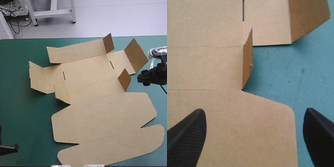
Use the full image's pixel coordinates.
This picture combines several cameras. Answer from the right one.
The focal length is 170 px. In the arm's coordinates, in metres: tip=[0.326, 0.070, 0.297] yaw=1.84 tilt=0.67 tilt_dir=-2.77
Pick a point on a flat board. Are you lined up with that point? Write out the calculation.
Flat board: pixel (210, 118)
Going straight down, the gripper lands at: (260, 126)
Error right in the image ≈ -0.097 m
Error up in the image ≈ 0.014 m
Image right, in the arm's axes = (cos(yaw), sin(yaw)) = (cos(1.84), sin(1.84)) = (-0.266, 0.964)
Image up, in the arm's axes = (-sin(yaw), cos(yaw)) = (-0.964, -0.266)
Move = error right × image right + error up × image up = -0.097 × (-0.266, 0.964) + 0.014 × (-0.964, -0.266) = (0.012, -0.097) m
New position = tip + move = (0.326, 0.070) + (0.012, -0.097) = (0.338, -0.027) m
Length of the move = √(0.012² + (-0.097)²) = 0.098 m
Lined up (within 0.02 m)? 0.098 ≥ 0.02, so no
